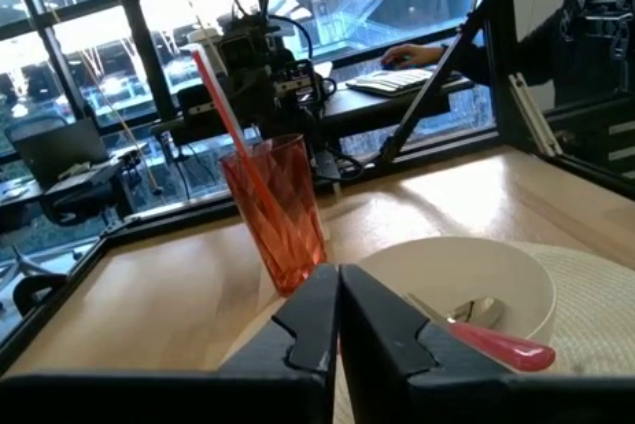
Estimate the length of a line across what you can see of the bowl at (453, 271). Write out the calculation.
Real span ≈ 14.3 cm
Edge pixels: (382, 250), (554, 303)
Span in the image = √((554 - 382)² + (303 - 250)²) = 180 px
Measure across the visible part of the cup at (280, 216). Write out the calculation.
Real span ≈ 7.3 cm
Edge pixels: (248, 227), (316, 204)
Span in the image = √((316 - 248)² + (227 - 204)²) = 72 px
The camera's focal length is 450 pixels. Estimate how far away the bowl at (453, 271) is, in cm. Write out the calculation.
Distance = focal length · real span / span in the image = 450 · 14.3 / 180 = 35.8 cm
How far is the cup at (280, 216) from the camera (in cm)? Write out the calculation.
Distance = focal length · real span / span in the image = 450 · 7.3 / 72 = 45.6 cm
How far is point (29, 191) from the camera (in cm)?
216.1
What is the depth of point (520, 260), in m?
0.349
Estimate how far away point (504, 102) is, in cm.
71.4
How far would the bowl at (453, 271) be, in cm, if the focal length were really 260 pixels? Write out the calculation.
Distance = focal length · real span / span in the image = 260 · 14.3 / 180 = 20.7 cm
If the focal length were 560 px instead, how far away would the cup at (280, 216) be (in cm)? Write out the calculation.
Distance = focal length · real span / span in the image = 560 · 7.3 / 72 = 56.8 cm
